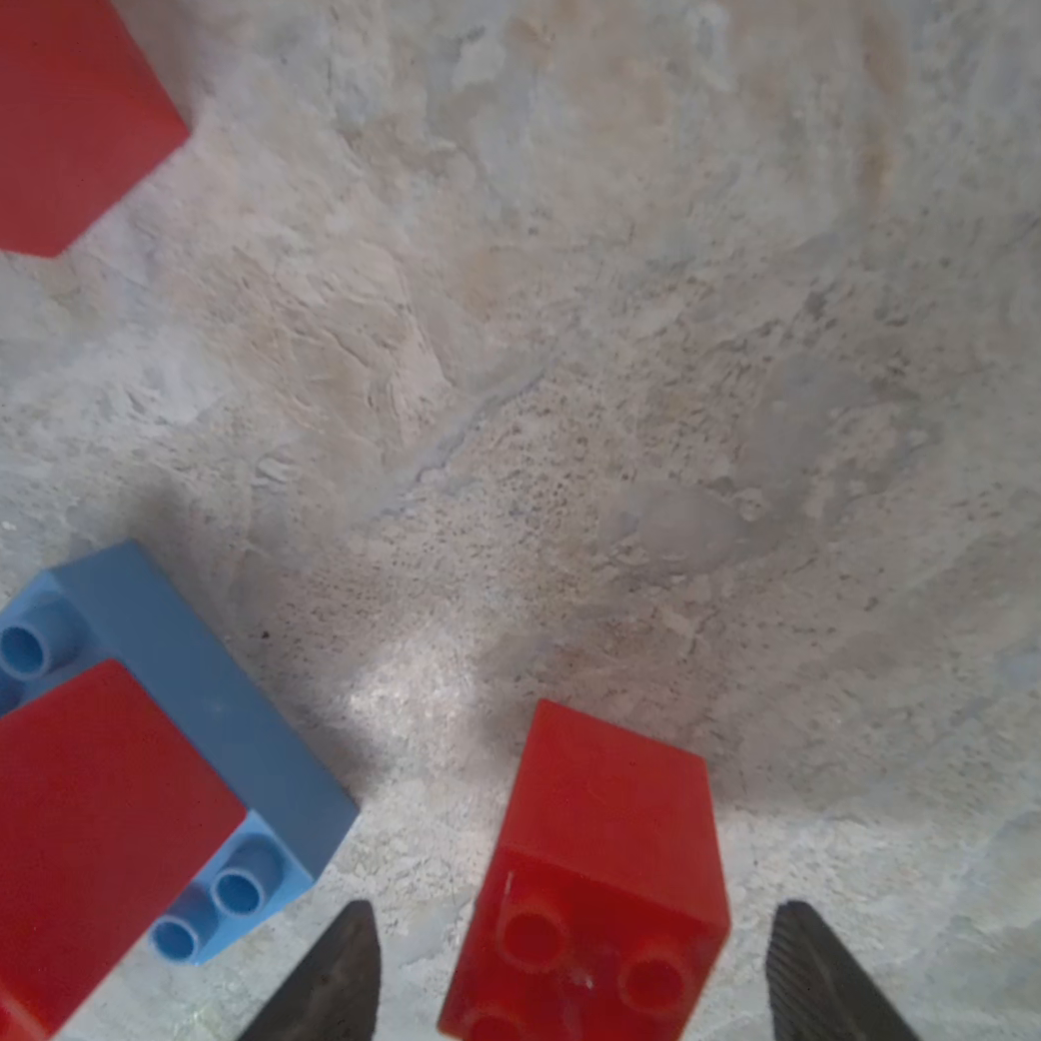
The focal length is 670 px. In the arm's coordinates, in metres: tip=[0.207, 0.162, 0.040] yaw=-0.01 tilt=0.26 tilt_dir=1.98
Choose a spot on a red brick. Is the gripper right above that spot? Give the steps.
Red brick: pixel (600, 908)
Where the gripper would land: (582, 926)
Offset right in the image ≈ 0.003 m
Offset up in the image ≈ 0.009 m
Image right, in the arm's axes = (cos(yaw), sin(yaw)) = (cos(-0.01), sin(-0.01)) = (1.000, -0.010)
Image up, in the arm's axes = (-sin(yaw), cos(yaw)) = (0.010, 1.000)
Move = offset right × image right + offset up × image up = 0.003 × (1.000, -0.010) + 0.009 × (0.010, 1.000) = (0.003, 0.009) m
Target = tip + move = (0.207, 0.162) + (0.003, 0.009) = (0.210, 0.171) m
Length of the move = √(0.003² + 0.009²) = 0.009 m
Lined up (within 0.02 m)? 0.009 < 0.02, so yes
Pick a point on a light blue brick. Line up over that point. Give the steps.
Light blue brick: pixel (229, 699)
Where the gripper would land: (582, 926)
Offset right in the image ≈ -0.065 m
Offset up in the image ≈ 0.018 m
Image right, in the arm's axes = (cos(yaw), sin(yaw)) = (cos(-0.01), sin(-0.01)) = (1.000, -0.010)
Image up, in the arm's axes = (-sin(yaw), cos(yaw)) = (0.010, 1.000)
Move = offset right × image right + offset up × image up = -0.065 × (1.000, -0.010) + 0.018 × (0.010, 1.000) = (-0.065, 0.019) m
Target = tip + move = (0.207, 0.162) + (-0.065, 0.019) = (0.142, 0.181) m
Length of the move = √((-0.065)² + 0.019²) = 0.068 m
Lined up to begin with (within 0.02 m)? 0.068 ≥ 0.02, so no
